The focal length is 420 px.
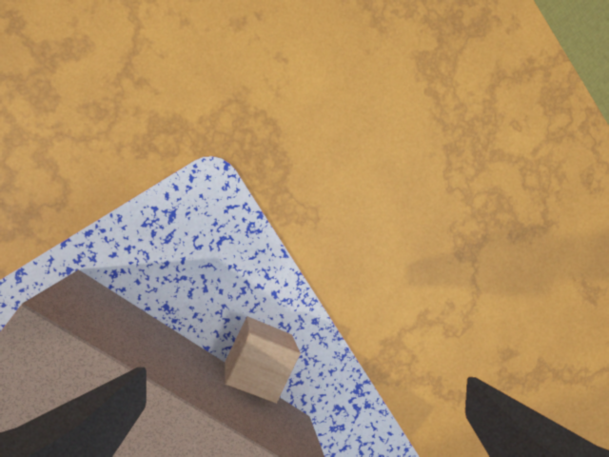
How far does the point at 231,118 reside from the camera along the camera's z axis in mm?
256

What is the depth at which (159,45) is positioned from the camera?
244 mm

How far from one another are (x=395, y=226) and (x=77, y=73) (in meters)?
0.214

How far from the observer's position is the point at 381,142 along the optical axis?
275 millimetres

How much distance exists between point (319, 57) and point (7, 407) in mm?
243

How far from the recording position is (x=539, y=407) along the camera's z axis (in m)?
0.322

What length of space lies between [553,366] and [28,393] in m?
0.341

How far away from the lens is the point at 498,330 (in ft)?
1.009

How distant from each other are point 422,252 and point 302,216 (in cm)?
8.8

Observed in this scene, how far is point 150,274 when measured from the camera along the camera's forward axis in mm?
254

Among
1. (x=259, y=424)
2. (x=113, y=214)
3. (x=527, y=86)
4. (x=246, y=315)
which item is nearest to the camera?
(x=259, y=424)

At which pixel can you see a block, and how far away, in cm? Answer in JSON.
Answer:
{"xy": [261, 360], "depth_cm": 23.9}

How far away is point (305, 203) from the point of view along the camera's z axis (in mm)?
270

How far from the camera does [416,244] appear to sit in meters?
0.288

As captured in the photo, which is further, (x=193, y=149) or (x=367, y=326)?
(x=367, y=326)

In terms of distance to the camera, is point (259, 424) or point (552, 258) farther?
point (552, 258)

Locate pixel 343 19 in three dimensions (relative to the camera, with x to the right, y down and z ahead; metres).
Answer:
(0.025, -0.131, 0.262)

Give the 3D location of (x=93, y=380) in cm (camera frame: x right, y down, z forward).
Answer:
(-9.3, 6.7, 18.5)
